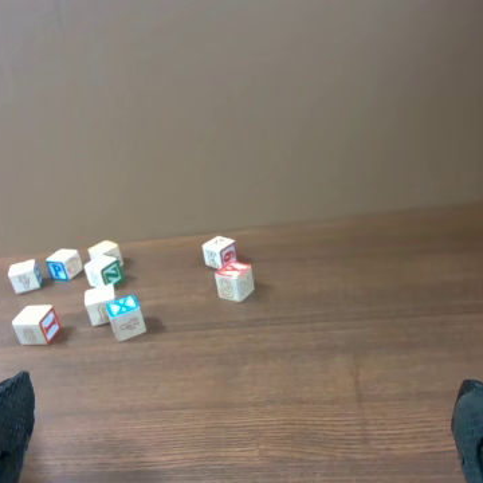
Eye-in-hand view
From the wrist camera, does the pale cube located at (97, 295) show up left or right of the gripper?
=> Left, as far as I can tell.
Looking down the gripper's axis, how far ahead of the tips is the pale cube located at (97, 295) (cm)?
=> 32.2 cm.
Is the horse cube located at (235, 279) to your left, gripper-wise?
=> yes
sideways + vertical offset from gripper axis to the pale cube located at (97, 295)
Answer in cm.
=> Move the gripper 15.8 cm left and 17.4 cm down.
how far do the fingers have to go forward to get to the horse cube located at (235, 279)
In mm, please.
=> 328 mm from the fingertips.
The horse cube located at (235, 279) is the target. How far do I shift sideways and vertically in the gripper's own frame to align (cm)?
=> You'd move 1.1 cm left and 15.6 cm down.
